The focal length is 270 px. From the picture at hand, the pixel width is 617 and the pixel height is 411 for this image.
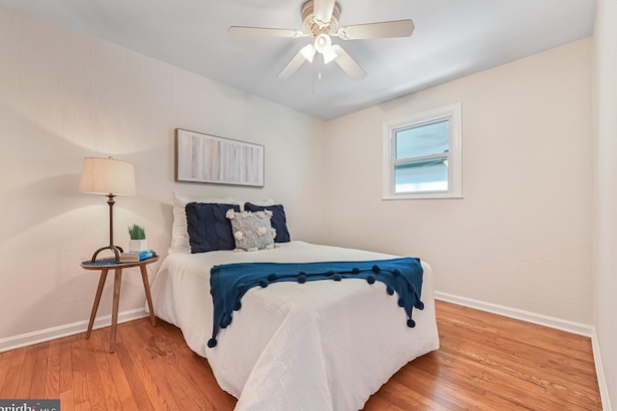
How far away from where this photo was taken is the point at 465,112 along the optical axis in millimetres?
2789

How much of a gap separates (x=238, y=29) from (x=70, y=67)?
58.3 inches

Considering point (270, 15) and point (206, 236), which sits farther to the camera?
point (206, 236)

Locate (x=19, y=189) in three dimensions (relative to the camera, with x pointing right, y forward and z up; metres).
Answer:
(-2.04, 1.93, 0.11)

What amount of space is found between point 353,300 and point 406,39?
2118 millimetres

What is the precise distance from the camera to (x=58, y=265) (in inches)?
81.3

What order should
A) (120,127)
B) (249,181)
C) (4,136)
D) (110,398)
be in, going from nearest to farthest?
(110,398), (4,136), (120,127), (249,181)

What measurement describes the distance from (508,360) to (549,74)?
7.68ft

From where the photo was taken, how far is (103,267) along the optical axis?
1.84 metres

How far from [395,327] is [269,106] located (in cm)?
292

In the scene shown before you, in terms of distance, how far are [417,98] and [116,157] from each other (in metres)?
3.16

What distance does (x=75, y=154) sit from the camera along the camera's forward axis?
2.15 metres

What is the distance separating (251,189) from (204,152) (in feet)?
2.26

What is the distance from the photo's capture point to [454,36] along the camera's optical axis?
7.09 feet

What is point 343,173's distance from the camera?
395 cm

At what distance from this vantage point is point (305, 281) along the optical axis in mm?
1427

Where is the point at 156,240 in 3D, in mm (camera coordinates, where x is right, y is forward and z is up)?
(-1427, 2545, -327)

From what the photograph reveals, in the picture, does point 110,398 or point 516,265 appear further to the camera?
point 516,265

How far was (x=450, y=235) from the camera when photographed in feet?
9.39

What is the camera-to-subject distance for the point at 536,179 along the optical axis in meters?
2.35

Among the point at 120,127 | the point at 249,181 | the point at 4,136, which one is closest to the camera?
the point at 4,136

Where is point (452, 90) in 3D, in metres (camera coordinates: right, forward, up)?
(1.54, 2.88, 1.23)
